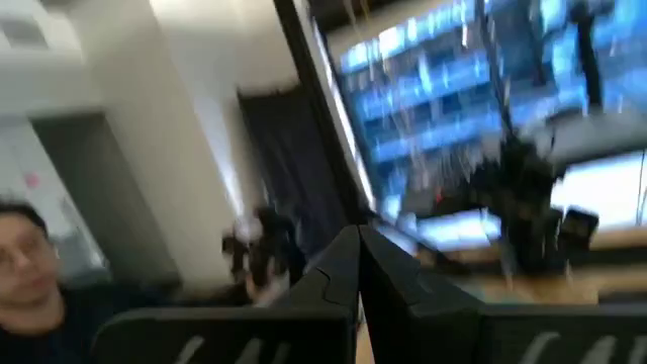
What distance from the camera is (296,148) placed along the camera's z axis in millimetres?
1950

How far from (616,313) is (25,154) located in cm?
253.0

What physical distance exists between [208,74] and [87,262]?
4.551ft

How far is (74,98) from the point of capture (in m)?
1.928

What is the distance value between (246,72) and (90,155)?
111.6 cm

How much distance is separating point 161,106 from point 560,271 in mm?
1998

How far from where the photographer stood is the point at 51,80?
185.3 centimetres

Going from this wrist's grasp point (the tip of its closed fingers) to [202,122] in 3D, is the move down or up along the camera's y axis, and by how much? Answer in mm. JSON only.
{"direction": "up", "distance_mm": 363}

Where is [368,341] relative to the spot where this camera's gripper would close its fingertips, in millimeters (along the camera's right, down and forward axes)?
(64, 296, 546)

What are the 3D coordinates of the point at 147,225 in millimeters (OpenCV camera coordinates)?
(-1217, 280, 2165)

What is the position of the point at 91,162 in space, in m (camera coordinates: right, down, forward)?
(-1.520, -0.135, 2.067)

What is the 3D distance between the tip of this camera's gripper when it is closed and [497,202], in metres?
0.533

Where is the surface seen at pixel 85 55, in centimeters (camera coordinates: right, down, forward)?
(-147.3, -77.0, 195.2)

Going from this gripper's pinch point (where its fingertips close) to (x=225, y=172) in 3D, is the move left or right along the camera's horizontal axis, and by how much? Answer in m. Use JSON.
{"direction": "left", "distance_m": 0.633}

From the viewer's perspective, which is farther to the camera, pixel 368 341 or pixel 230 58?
pixel 230 58

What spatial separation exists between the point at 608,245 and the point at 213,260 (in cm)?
198.5

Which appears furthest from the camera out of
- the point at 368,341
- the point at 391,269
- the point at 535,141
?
the point at 368,341

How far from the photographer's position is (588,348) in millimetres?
36

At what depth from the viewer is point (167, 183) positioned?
2029 millimetres

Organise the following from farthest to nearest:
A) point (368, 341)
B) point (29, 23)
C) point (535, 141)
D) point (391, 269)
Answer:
point (29, 23), point (368, 341), point (535, 141), point (391, 269)

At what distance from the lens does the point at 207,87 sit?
1889 millimetres

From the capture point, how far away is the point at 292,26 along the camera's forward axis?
669mm

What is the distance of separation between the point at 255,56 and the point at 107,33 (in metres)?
0.829

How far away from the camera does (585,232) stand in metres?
0.512

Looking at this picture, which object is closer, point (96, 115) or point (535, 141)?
point (535, 141)

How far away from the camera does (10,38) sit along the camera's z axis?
174.1 cm

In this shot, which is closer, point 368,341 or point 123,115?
point 368,341
